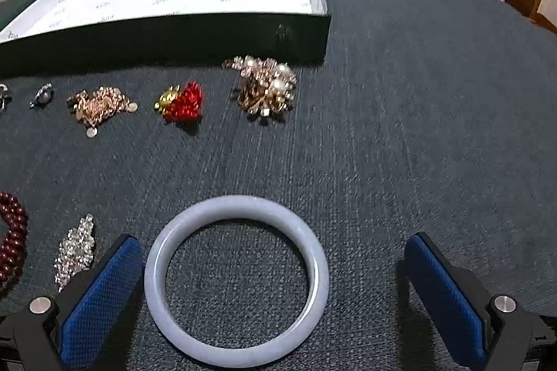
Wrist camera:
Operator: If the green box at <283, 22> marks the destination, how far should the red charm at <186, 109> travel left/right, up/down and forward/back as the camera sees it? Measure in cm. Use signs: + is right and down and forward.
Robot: [5.2, -5.8, 2.6]
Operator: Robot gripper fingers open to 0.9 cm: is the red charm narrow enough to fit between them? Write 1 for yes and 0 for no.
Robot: 0
